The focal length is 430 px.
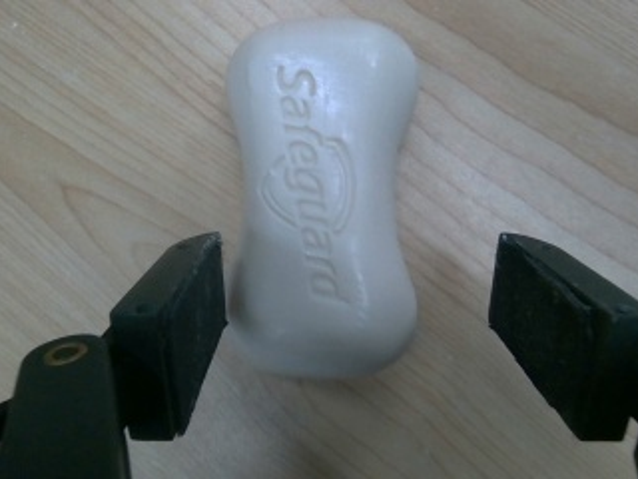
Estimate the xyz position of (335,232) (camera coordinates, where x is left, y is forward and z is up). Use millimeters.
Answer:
(-4, 100, 2)

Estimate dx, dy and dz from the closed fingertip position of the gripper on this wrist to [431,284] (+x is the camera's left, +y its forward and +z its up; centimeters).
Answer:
(-2.3, 1.4, -0.7)

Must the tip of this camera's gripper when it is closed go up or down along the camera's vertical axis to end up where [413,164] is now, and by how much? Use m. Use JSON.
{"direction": "up", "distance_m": 0.029}

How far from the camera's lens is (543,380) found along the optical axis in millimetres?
79

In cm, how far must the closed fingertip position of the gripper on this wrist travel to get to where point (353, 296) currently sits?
1.3

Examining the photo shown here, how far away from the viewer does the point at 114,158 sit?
139mm

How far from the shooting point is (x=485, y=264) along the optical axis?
125 mm

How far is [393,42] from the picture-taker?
0.349 feet

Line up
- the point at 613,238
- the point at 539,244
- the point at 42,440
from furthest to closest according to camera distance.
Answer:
the point at 613,238
the point at 539,244
the point at 42,440

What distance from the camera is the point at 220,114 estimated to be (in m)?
0.14

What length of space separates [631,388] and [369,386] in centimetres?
7.3

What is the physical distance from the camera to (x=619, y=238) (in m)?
0.12

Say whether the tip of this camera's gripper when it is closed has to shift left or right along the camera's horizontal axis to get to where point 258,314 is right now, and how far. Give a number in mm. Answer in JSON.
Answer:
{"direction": "left", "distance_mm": 25}

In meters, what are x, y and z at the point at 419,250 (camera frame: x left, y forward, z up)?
(-0.030, 0.127, -0.003)

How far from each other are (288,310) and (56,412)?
5.5 centimetres

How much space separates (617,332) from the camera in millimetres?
64

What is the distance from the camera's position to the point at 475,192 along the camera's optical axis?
0.413 feet

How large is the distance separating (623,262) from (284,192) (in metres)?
0.10

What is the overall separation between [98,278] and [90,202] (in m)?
0.02

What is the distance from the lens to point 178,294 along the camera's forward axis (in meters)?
0.07

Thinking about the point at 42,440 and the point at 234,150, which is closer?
the point at 42,440

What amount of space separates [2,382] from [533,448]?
0.543 ft

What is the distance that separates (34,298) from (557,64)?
177 mm

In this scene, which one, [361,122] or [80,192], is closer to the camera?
[361,122]

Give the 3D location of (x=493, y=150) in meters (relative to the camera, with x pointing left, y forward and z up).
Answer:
(-0.051, 0.126, 0.026)

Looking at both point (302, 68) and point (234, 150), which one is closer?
point (302, 68)

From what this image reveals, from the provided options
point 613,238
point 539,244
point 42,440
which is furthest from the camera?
point 613,238
